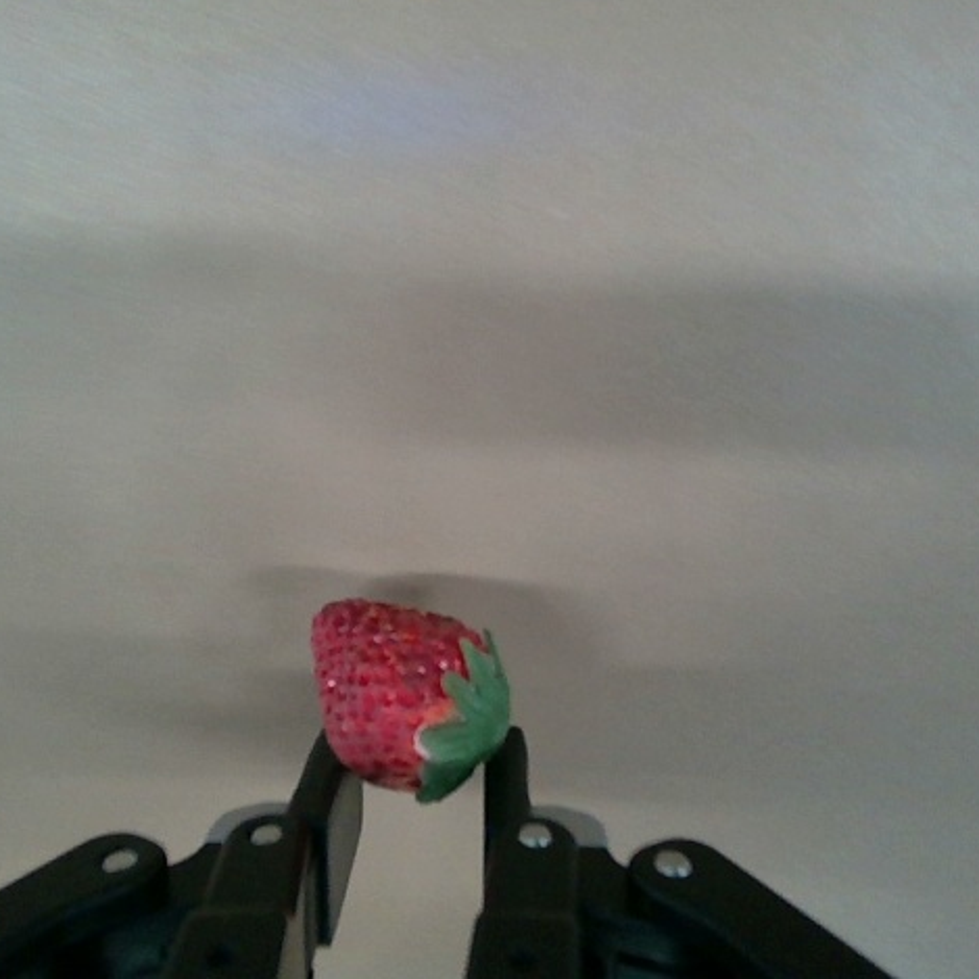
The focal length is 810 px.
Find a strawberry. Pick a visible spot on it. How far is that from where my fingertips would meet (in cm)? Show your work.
Where the fingertips would meet: at (425, 775), depth: about 16.4 cm
Strawberry: at (412, 681), depth: about 14.0 cm
Forward = object depth - fingertip depth = 14.0 - 16.4 = -2.4 cm
Right of the fingertips: about -0.1 cm
Down from the fingertips: about -2.5 cm
Straight-line distance = sqrt(forward^2 + right^2 + down^2) = sqrt((-2.4)^2 + (-0.1)^2 + (-2.5)^2) = 3.5 cm
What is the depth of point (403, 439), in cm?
16.2
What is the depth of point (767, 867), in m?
0.194
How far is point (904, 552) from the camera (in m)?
0.169
